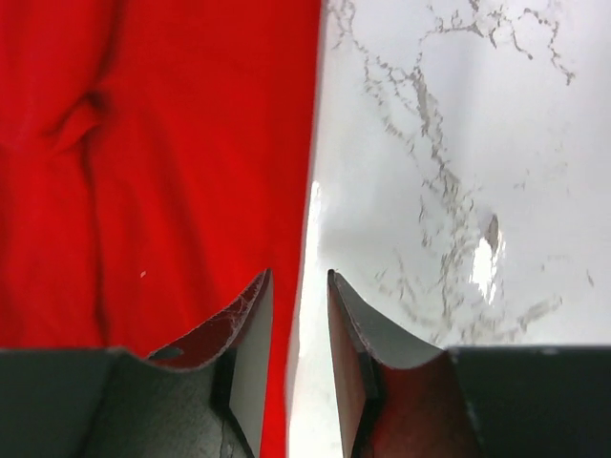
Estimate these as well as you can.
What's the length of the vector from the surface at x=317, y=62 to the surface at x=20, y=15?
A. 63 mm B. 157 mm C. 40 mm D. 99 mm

B

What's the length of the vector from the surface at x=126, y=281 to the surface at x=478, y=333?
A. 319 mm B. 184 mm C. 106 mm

B

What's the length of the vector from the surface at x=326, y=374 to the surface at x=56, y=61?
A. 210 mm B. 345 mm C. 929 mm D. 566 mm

A

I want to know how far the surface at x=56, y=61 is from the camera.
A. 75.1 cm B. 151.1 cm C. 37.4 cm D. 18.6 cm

D

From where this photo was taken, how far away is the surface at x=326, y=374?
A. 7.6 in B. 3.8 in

A

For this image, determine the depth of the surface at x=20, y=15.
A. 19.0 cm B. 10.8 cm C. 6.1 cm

A

